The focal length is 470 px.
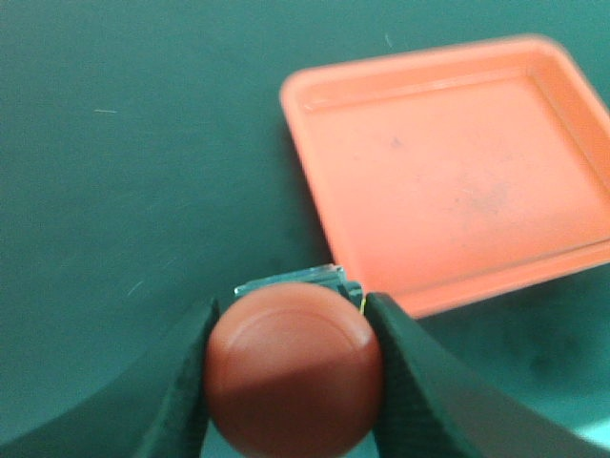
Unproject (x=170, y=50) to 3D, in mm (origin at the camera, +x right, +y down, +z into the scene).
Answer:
(-134, -171, 512)

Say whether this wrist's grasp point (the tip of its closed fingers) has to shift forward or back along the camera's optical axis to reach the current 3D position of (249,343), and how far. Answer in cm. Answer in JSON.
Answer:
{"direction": "back", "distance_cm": 2.7}

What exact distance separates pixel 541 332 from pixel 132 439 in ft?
1.400

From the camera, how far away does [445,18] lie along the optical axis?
0.565 m

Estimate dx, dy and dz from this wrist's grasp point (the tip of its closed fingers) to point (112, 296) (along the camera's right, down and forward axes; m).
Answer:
(-0.150, 0.042, 0.270)

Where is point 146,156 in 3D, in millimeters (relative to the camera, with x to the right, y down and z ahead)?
(-141, -50, 450)

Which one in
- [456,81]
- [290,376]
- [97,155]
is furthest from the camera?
[456,81]

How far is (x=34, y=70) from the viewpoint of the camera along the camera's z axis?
0.483m

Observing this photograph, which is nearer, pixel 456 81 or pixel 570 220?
pixel 570 220

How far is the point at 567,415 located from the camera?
38.3 cm

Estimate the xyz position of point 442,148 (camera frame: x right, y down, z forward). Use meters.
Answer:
(0.151, -0.061, 0.481)

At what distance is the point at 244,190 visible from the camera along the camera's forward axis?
0.444 m

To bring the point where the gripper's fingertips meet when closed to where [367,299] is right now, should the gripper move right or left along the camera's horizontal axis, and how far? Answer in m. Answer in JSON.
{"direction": "right", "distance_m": 0.018}

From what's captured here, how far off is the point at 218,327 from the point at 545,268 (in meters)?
0.382

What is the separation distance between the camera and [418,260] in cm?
42.4

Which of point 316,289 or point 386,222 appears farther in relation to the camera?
point 386,222

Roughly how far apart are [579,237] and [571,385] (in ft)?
0.454

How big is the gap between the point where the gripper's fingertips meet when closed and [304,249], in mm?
302

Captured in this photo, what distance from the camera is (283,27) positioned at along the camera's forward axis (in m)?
0.539

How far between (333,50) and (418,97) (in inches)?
4.32

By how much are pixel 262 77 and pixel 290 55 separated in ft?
0.146

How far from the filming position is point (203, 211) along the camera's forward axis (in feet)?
1.414

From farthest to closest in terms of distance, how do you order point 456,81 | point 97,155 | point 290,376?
1. point 456,81
2. point 97,155
3. point 290,376

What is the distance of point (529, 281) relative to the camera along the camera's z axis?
15.54 inches

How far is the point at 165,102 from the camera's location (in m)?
0.480

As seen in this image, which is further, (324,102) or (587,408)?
(324,102)

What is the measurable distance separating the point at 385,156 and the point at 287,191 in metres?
0.107
